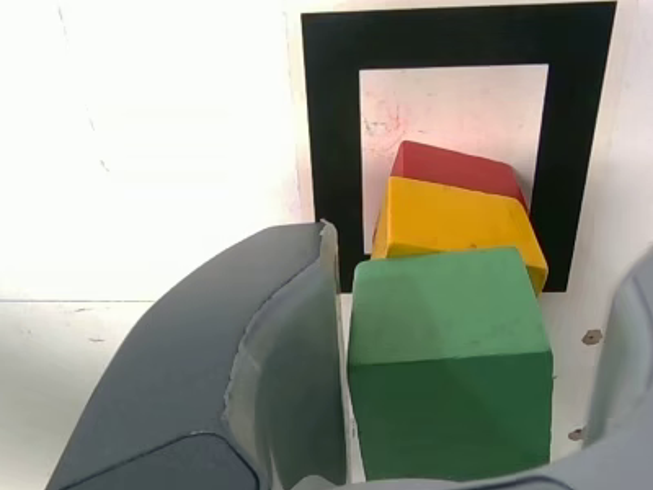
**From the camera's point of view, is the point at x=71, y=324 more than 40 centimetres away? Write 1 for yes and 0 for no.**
0

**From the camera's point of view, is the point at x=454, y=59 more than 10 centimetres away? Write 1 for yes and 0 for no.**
1

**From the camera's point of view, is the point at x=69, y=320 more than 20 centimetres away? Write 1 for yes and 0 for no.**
1

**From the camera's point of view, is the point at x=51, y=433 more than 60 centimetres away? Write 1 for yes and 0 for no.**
0

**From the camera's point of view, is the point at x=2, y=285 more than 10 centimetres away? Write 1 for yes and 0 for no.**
1

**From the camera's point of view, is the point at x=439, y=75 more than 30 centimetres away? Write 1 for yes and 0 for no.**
0

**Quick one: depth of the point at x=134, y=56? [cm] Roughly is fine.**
approx. 22 centimetres

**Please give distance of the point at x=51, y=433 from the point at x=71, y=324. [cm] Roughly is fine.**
approx. 7 centimetres

